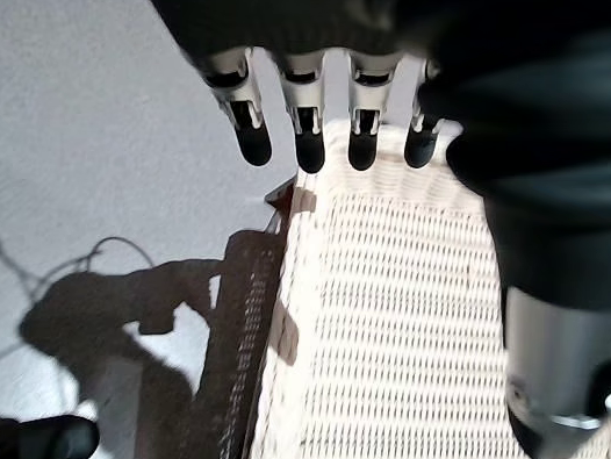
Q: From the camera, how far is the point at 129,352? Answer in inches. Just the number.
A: 19.4
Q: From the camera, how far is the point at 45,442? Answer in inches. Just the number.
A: 16.0
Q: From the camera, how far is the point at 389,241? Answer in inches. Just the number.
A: 12.8
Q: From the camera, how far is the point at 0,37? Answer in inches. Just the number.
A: 21.4
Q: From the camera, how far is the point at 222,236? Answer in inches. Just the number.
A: 23.6
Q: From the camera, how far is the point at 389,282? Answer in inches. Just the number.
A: 12.3
